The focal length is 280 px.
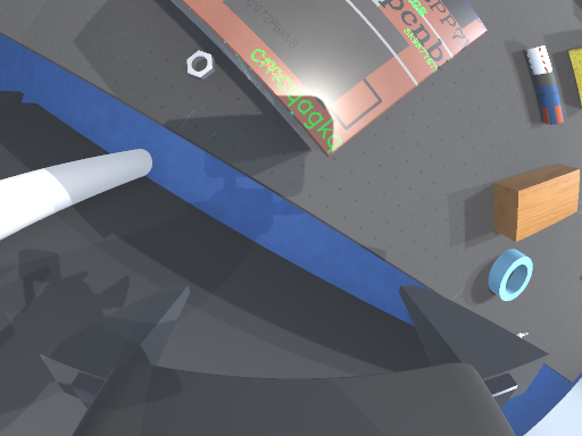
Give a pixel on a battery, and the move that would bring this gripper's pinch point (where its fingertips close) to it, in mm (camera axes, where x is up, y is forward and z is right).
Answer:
(546, 85), offset (145, 30, 217)

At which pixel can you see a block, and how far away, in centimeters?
[535, 200], 16.0 centimeters

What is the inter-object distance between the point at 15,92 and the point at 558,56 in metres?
1.472

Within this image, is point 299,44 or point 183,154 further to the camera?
point 183,154

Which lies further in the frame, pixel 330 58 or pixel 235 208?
pixel 235 208

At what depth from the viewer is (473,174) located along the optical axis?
0.183m

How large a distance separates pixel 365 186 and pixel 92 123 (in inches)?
37.60

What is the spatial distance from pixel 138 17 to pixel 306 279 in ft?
2.638

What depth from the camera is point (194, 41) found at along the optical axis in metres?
0.148

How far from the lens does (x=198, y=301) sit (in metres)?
0.475

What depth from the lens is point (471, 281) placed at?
213mm

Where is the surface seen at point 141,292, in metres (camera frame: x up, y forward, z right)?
(-0.124, 0.401, -0.248)

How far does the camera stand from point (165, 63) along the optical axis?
0.494ft

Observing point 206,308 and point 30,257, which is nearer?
point 30,257

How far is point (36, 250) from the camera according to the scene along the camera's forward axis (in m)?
0.302

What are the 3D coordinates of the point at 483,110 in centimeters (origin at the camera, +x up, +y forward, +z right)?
(8.4, 16.8, 15.0)

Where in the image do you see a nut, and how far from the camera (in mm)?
(196, 60), 149 mm

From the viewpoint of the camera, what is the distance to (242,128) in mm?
168

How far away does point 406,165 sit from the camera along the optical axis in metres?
0.179

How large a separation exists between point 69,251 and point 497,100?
1.930ft
